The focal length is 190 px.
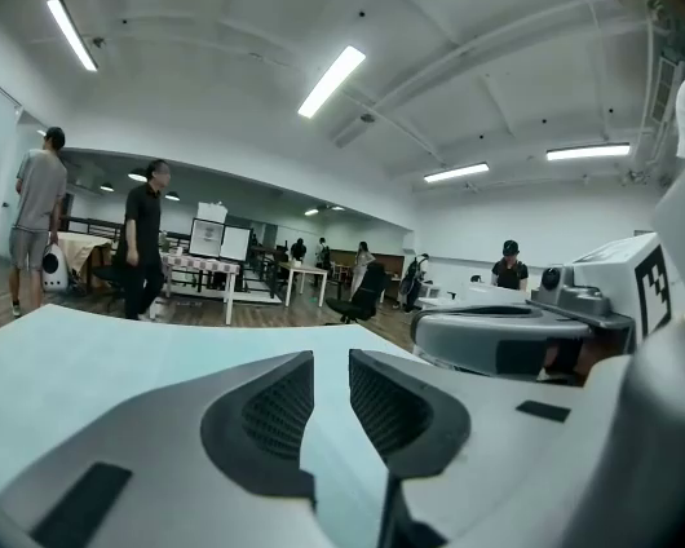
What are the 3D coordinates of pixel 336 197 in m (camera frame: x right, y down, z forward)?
(-0.105, -1.558, 3.762)

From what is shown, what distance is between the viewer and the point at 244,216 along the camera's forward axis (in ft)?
15.180

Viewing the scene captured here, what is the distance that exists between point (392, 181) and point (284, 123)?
9.249ft

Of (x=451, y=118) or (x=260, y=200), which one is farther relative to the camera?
(x=260, y=200)

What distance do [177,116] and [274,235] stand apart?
3542 millimetres

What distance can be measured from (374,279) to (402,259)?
3.197 meters

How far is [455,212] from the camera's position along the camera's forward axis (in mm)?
4329

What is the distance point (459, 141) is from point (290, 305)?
4.234m

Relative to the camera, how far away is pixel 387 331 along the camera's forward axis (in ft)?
10.312

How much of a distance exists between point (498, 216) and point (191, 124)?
20.075 feet

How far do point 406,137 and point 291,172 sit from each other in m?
2.239

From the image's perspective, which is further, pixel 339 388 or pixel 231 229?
pixel 231 229

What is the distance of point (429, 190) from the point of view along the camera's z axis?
15.713ft

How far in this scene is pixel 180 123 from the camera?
197.4 cm

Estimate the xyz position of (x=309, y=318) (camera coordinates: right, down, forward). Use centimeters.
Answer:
(-50.1, 69.3, 295.4)

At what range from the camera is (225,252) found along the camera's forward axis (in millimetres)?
2107

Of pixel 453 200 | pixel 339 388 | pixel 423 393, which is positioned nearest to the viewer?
pixel 423 393

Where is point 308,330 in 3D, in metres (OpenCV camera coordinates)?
(-0.130, 0.219, 0.737)

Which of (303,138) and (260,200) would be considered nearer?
(303,138)

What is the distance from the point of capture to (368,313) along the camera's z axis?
246.9cm

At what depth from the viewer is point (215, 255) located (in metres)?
2.185

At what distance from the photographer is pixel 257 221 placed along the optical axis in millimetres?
4721

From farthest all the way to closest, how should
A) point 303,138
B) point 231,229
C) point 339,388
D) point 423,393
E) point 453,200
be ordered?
point 453,200
point 303,138
point 231,229
point 339,388
point 423,393
